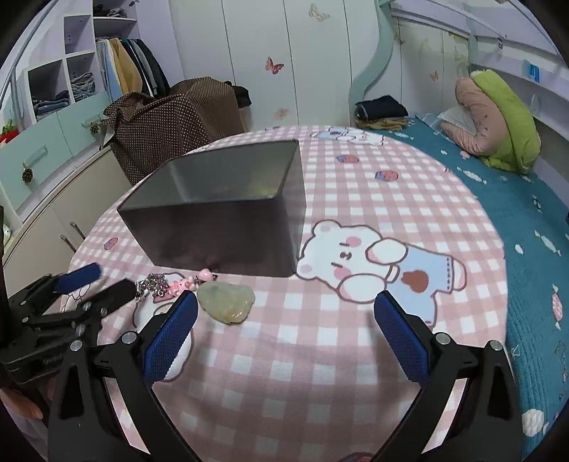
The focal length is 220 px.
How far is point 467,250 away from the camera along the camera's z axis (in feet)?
0.455

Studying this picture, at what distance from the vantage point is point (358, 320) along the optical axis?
122mm

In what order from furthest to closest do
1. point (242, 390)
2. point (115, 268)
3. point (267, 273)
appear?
point (115, 268) → point (267, 273) → point (242, 390)

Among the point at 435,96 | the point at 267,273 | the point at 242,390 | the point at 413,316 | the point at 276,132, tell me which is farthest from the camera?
the point at 435,96

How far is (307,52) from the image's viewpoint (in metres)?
1.072

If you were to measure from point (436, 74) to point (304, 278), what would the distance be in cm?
189.1

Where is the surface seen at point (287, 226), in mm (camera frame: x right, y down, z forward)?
(2, -3, 133)

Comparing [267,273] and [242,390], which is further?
[267,273]

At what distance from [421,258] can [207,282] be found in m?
0.166

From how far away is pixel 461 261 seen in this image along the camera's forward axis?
133mm

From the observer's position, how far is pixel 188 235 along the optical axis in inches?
5.70

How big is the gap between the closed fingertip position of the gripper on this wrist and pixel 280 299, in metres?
0.018

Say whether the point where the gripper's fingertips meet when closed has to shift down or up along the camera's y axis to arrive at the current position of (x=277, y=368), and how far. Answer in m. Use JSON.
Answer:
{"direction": "down", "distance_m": 0.042}

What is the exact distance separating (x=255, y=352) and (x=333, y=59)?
1.592 meters

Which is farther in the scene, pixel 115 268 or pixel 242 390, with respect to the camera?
pixel 115 268

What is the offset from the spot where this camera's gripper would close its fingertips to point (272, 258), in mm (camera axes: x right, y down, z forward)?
(-9, -19, 16)

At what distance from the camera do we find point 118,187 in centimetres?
78.3

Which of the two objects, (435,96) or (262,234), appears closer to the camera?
(262,234)

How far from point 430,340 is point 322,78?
1567 mm

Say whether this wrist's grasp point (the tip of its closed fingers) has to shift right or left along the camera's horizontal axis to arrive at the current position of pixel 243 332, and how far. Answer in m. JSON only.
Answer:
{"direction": "left", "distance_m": 0.027}

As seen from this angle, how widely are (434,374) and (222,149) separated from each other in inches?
8.72

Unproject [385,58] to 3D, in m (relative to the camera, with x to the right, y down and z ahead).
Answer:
(0.688, -1.178, 1.026)

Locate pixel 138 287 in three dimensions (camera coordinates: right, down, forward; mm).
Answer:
(-134, 52, 166)

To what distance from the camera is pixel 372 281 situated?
141 millimetres

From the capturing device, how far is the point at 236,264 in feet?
0.513

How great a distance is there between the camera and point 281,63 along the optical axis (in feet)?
3.710

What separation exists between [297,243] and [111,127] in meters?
1.050
